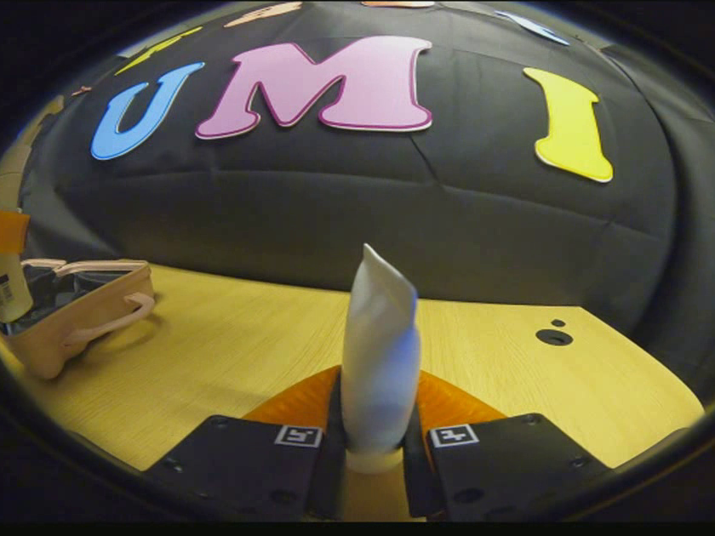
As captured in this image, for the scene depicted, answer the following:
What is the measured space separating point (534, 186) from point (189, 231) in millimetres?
654

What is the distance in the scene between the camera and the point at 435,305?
427 mm

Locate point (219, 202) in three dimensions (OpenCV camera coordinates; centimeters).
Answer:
(-25.3, -13.8, 40.3)

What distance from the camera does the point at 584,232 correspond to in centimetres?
33.9

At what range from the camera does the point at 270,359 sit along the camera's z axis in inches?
9.38

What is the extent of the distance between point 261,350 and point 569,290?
0.58 m

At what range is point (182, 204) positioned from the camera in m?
0.41

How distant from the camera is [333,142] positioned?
342mm

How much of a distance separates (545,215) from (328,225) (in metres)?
0.38

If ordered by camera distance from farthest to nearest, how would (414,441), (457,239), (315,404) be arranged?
(457,239), (315,404), (414,441)

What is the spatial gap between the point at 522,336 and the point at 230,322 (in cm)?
40.8

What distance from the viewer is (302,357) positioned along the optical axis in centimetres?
25.1

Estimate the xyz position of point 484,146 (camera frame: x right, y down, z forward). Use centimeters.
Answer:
(19.1, -21.7, 31.5)

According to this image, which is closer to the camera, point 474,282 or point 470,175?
point 470,175

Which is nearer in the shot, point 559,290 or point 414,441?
point 414,441

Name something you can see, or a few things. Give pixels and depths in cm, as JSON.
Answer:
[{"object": "bench", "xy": [235, 347], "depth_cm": 25.1}]

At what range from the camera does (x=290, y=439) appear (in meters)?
0.06

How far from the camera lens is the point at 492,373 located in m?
0.22
